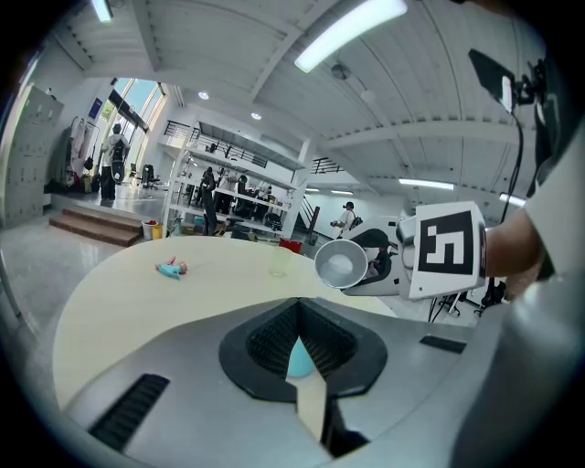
Q1. How far off is the surface at column 249, row 292 from whoever took this picture?
(1) 0.36 metres
(2) 0.65 metres
A1. (1)

Q2. Relative to the camera, is the container located at column 300, row 359 farther off than the surface at column 345, row 122?
(1) No
(2) Yes
A2. (1)

Q3. The surface at column 244, row 211 — depth?
(1) 1.42 metres
(2) 0.77 metres
(3) 2.63 metres
(4) 0.42 metres
A3. (3)

Q4. Need the closer of the cup located at column 341, row 263 and the surface at column 254, row 299 to the camera.
(1) the cup located at column 341, row 263
(2) the surface at column 254, row 299
A4. (1)

Q5. please estimate depth for the surface at column 229, row 169
(1) 2.22 metres
(2) 3.47 metres
A5. (1)

